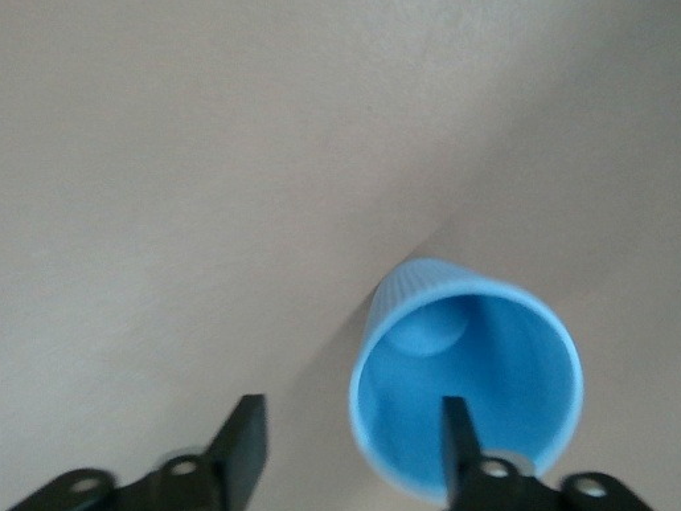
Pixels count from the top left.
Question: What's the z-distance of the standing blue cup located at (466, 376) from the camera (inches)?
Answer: 10.1 inches

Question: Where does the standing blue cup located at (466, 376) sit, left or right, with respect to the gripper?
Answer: right

